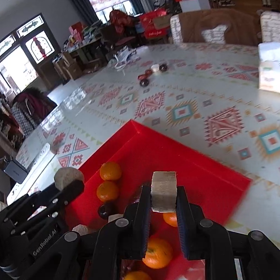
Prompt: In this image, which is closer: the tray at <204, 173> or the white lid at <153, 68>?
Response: The tray is nearer.

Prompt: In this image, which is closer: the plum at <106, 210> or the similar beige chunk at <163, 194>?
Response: The similar beige chunk is nearer.

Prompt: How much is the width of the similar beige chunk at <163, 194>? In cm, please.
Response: It's about 1.7 cm across.

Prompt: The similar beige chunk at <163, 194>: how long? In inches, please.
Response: Around 1.2 in long.

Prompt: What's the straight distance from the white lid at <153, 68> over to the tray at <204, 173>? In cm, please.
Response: ~40.6 cm

